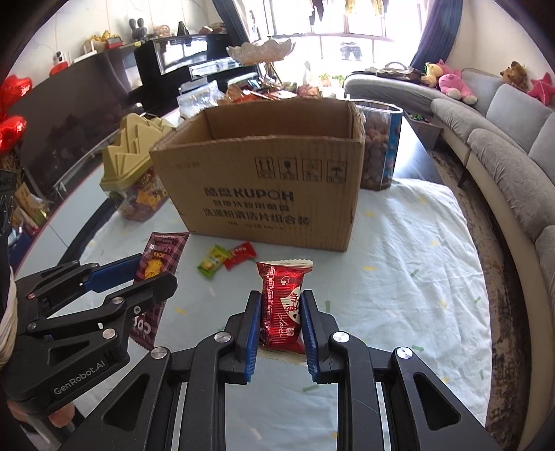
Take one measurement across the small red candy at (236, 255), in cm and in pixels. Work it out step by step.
Physical size: about 4.1 cm
Edge pixels: (224, 262), (253, 247)
Apparent size = sqrt((253 - 224)^2 + (262 - 247)^2) = 33 px
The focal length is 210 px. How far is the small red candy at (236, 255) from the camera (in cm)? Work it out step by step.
Depth = focal length * physical size / apparent size = 210 * 4.1 / 33 = 26.1 cm
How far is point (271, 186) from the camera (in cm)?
20.0
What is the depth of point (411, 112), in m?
1.251
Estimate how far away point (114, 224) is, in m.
0.359
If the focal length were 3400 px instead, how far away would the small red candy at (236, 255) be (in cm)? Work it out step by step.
Depth = focal length * physical size / apparent size = 3400 * 4.1 / 33 = 422.4 cm
